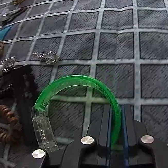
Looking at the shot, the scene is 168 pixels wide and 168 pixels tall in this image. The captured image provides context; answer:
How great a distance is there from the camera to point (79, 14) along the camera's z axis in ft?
0.637

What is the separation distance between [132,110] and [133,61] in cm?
4.8

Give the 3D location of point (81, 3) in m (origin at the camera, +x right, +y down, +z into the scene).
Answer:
(-0.008, -0.112, 0.204)

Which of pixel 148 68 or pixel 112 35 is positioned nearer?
pixel 148 68

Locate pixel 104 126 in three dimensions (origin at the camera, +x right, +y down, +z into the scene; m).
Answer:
(0.011, 0.024, 0.087)

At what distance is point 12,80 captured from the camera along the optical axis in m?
0.165

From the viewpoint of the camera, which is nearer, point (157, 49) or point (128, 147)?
point (128, 147)

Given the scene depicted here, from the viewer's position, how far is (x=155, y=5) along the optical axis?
168 millimetres

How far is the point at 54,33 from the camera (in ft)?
0.631

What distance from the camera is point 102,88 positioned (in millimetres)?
127

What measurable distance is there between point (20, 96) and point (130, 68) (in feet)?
0.373

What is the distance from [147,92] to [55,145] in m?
0.093

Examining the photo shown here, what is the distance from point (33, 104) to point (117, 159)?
0.092 m

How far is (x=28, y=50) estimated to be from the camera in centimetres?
19.4

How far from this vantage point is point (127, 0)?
0.182m

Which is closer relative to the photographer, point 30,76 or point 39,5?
point 30,76

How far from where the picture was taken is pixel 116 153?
117mm
